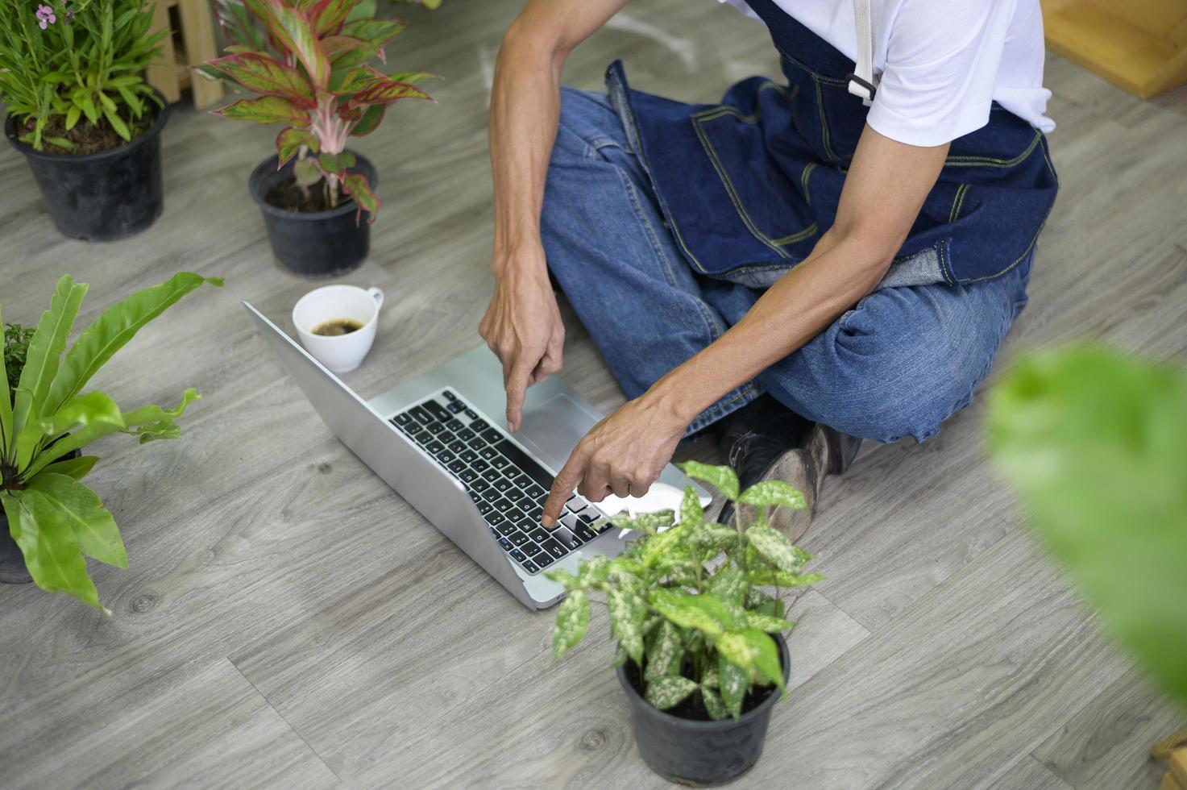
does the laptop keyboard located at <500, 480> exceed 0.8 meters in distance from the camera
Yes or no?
yes
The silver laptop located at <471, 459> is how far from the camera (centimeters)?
~163.1 centimeters
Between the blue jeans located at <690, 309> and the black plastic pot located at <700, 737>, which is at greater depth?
the blue jeans
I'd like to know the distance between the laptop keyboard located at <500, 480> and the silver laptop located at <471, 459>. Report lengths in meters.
~0.040 meters
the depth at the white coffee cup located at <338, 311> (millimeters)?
~1750 millimeters
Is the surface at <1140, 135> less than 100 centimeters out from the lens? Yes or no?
no
